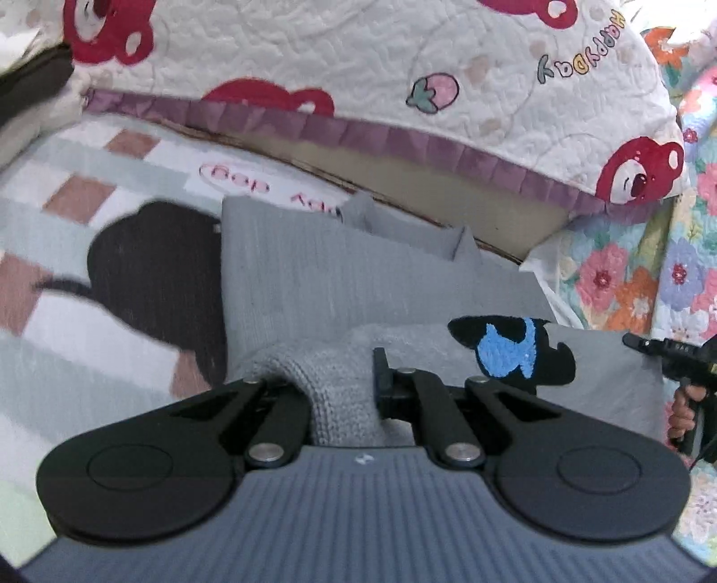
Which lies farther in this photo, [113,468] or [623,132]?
[623,132]

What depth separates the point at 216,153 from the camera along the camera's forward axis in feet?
1.34

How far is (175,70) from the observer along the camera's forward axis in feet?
1.16

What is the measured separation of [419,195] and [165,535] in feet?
1.82

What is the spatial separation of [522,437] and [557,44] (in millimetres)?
552

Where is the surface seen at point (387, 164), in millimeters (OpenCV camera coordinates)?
(39, -183, 497)

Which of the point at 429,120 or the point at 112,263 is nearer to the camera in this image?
the point at 112,263

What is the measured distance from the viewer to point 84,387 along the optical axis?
171 mm

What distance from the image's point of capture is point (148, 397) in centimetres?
19.6

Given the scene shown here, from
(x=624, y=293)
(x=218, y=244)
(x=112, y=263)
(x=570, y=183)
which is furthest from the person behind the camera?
(x=624, y=293)

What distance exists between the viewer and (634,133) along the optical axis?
1.343 ft

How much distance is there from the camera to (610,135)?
42.6cm

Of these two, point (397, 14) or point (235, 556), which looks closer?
point (235, 556)

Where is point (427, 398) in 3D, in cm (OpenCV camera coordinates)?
(1.8, 3.1, 8.7)

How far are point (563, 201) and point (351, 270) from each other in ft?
1.41

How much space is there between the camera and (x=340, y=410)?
0.09 meters

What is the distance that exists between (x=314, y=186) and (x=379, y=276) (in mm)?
203

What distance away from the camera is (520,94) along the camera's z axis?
0.41 metres

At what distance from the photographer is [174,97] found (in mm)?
380

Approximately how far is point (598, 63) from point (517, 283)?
16.16 inches

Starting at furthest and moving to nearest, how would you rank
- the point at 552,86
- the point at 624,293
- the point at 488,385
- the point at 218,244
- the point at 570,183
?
the point at 624,293 > the point at 570,183 > the point at 552,86 > the point at 218,244 > the point at 488,385

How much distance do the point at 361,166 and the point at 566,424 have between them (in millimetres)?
487

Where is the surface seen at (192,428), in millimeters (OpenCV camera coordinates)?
(-39, 33, 65)
